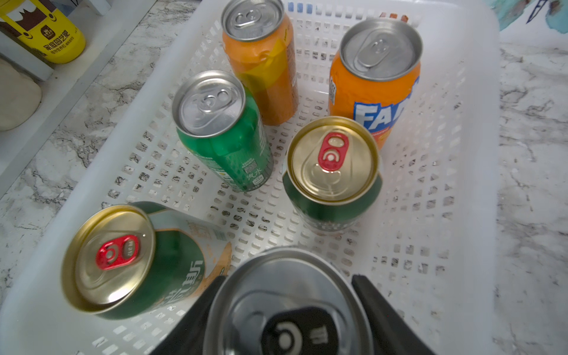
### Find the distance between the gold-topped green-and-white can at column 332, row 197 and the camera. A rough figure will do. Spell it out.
four inches

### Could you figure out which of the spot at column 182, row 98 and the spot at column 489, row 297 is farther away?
the spot at column 182, row 98

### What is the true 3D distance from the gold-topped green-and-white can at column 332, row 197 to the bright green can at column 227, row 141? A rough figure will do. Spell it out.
three inches

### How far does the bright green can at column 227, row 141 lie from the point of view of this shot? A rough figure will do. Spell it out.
five inches

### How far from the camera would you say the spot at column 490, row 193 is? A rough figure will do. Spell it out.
four inches

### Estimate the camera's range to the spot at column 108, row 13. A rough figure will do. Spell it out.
fifteen inches

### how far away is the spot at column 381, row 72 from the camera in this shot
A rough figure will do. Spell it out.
five inches

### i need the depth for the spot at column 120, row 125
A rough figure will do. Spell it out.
six inches

